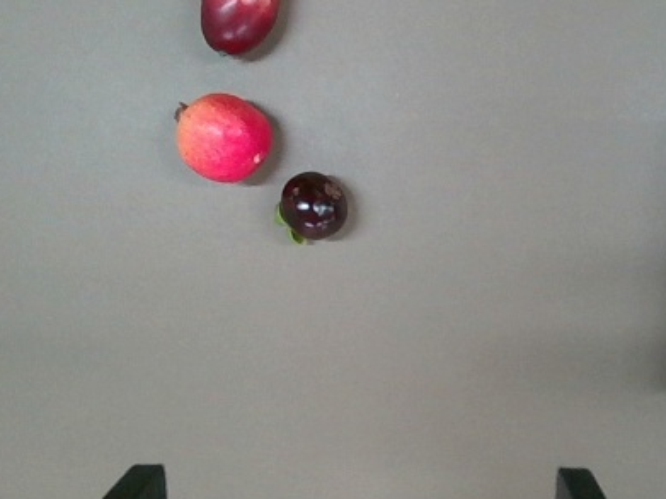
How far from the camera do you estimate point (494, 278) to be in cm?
60.3

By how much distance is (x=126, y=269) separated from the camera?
668 millimetres

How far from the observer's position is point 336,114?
2.015 ft

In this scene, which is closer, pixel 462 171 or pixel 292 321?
pixel 462 171

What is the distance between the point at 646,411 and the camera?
59.0cm

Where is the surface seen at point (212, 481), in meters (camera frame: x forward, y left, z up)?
(0.677, 0.120, -0.233)

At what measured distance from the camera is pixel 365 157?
613 mm

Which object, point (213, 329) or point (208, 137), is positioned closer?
point (208, 137)

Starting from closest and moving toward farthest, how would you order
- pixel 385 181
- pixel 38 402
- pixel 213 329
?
pixel 385 181, pixel 213 329, pixel 38 402

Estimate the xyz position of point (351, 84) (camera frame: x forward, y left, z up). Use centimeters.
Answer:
(60.9, -1.8, 15.2)

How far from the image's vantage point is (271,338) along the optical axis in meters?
0.648

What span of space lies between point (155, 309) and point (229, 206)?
126 mm

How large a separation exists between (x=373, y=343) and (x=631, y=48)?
356 mm

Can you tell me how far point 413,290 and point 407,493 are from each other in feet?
0.661

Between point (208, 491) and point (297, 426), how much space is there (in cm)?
11.7

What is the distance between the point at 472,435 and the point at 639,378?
0.166m

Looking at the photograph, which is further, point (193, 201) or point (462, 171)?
point (193, 201)

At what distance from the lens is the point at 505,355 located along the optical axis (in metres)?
0.608

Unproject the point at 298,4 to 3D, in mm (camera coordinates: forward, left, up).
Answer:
(610, 30, 224)

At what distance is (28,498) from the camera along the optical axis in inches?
28.19

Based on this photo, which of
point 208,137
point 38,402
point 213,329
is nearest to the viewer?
point 208,137

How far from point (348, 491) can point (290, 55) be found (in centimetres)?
42.3

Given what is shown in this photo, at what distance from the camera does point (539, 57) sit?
575mm
